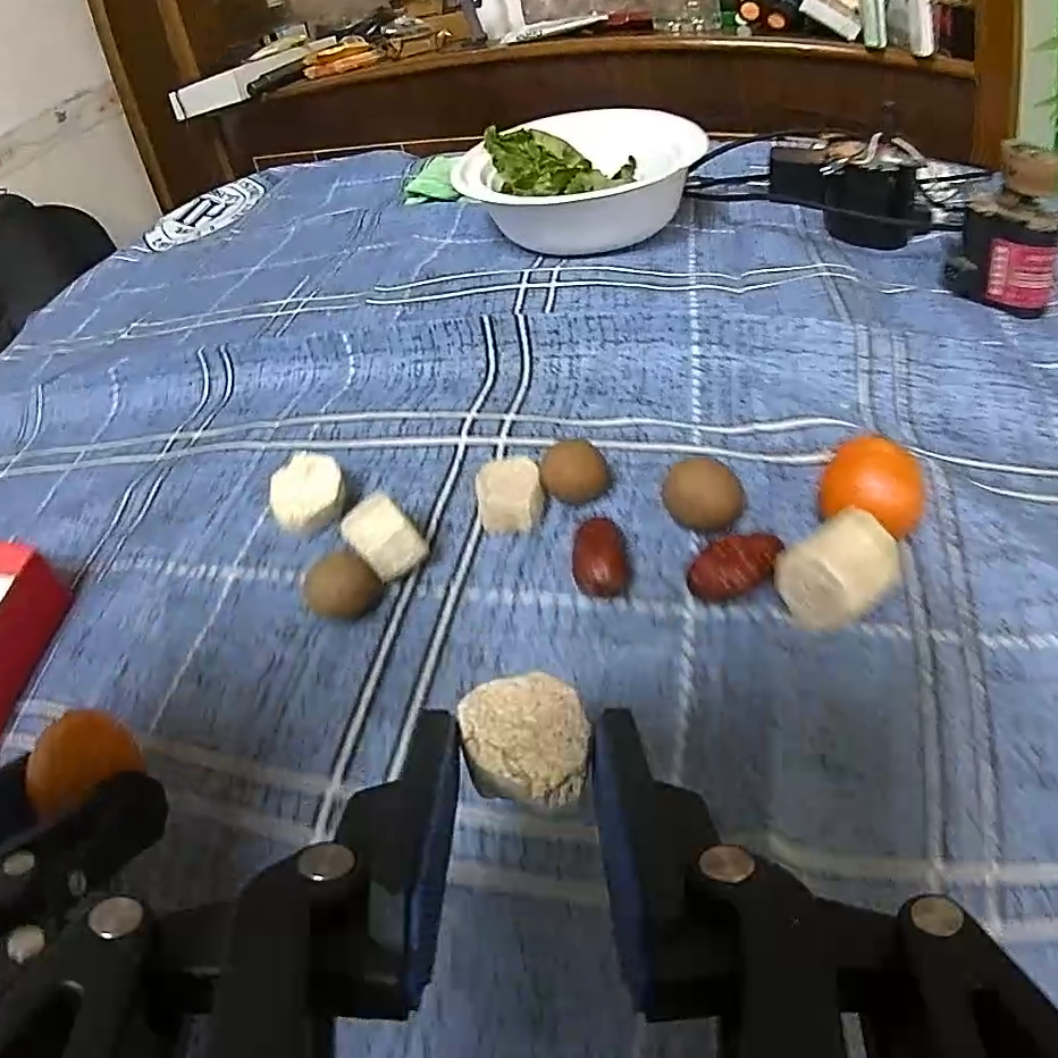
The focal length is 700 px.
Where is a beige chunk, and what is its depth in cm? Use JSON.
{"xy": [525, 729], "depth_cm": 11.3}
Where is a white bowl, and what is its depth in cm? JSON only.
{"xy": [619, 216], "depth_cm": 31.4}
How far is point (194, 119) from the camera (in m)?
0.869
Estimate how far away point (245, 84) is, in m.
0.771
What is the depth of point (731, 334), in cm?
25.5
